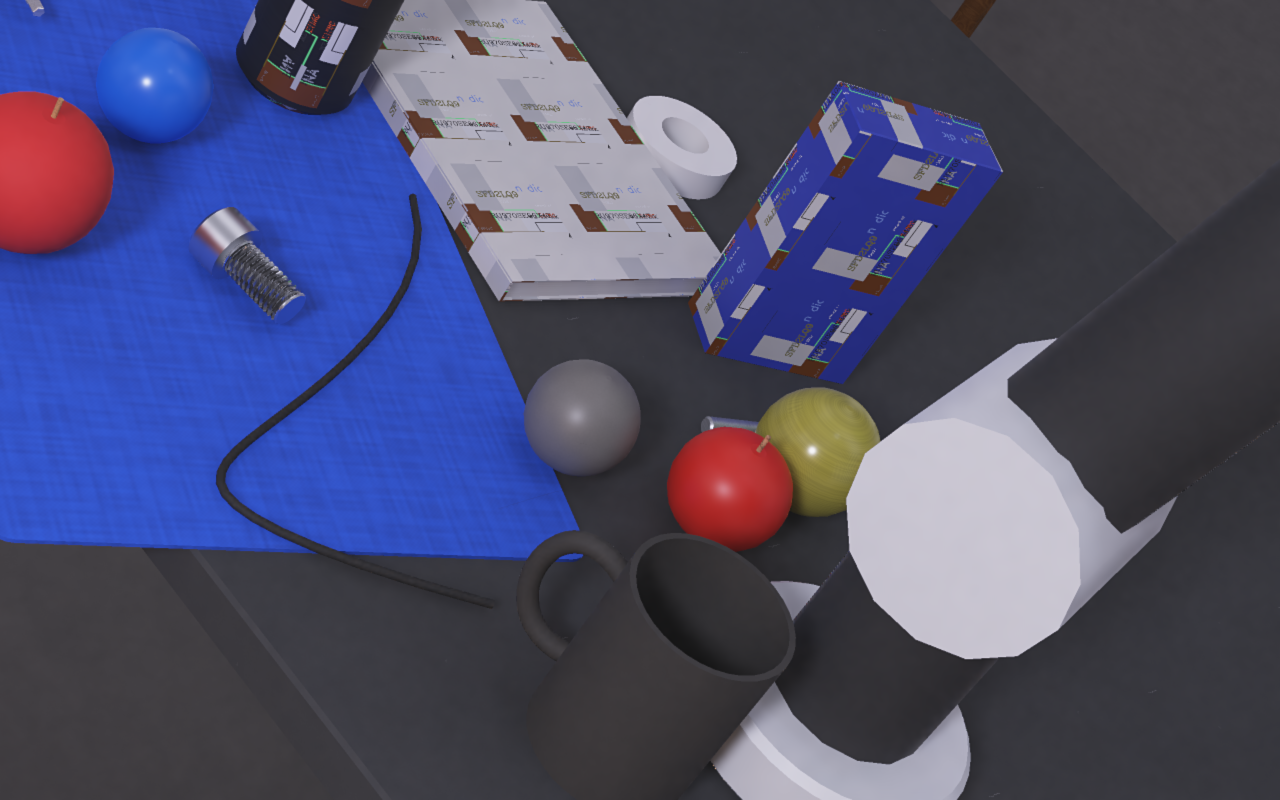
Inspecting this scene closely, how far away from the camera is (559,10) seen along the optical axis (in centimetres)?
146.6

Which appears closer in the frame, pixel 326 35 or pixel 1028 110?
pixel 326 35

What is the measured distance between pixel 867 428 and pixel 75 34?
454 mm

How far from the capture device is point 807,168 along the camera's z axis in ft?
4.00

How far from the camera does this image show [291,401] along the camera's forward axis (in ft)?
3.56

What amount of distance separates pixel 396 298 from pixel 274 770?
777 mm

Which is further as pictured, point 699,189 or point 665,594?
point 699,189

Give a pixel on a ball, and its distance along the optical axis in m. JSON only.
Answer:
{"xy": [820, 445], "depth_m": 1.170}

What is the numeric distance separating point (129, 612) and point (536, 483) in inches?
33.59

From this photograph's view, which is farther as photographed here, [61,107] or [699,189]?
[699,189]

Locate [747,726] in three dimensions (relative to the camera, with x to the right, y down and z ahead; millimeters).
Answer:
(47, 144, 1031)

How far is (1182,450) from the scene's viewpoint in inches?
36.00

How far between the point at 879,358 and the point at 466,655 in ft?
1.38

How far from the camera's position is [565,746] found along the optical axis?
3.248 feet

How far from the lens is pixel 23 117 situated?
102.7cm

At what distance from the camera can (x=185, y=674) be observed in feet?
6.14

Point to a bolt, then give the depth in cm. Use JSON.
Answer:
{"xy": [244, 262], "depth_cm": 110.4}

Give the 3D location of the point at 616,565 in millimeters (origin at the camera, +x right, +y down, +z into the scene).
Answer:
(-10, 70, 984)

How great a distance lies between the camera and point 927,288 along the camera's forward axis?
1.44 meters
